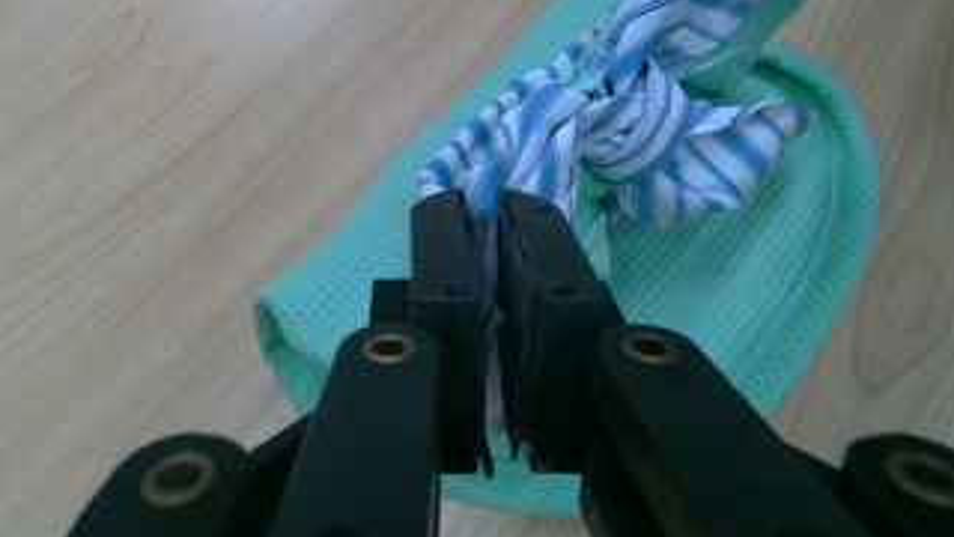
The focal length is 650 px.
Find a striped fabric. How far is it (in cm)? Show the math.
Pixel: (681, 156)
Edge pixels: (598, 28), (752, 190)
Size in the image = √((752 - 598)² + (190 - 28)²) = 224 px
Physical size ≈ 4.9 cm
Depth = focal length × physical size / size in the image = 650 × 4.9 / 224 = 14.2 cm
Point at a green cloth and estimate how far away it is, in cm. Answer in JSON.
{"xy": [740, 278], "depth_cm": 18.0}
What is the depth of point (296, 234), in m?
0.206
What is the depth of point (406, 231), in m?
0.192
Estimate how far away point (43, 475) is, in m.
0.181
